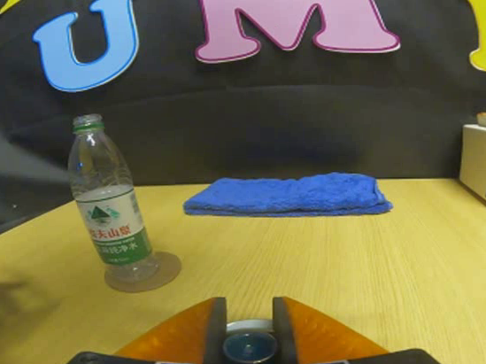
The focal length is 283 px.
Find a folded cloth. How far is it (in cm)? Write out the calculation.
Position in the image: (289, 194)
Opposite edges: (189, 198), (381, 192)
Size in the image = √((381 - 189)² + (198 - 192)²) = 192 px
Real size ≈ 35.3 cm
Distance = focal length · real size / size in the image = 283 · 35.3 / 192 = 52.0 cm
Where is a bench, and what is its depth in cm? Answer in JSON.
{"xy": [432, 271], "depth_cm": 25.6}
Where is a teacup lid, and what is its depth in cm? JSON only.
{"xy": [250, 348], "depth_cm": 10.2}
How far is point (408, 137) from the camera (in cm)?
50.1
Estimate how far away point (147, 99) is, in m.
0.578
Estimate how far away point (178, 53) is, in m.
0.513
